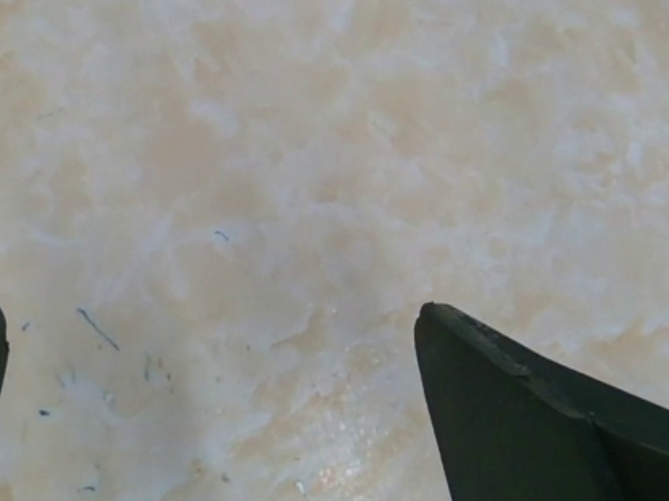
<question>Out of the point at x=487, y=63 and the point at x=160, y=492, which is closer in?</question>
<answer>the point at x=160, y=492</answer>
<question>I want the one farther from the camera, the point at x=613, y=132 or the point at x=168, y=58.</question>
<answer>the point at x=613, y=132</answer>
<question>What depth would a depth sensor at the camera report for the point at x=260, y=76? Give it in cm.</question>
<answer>about 32.8 cm</answer>
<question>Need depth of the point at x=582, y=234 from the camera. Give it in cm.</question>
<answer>about 34.9 cm</answer>
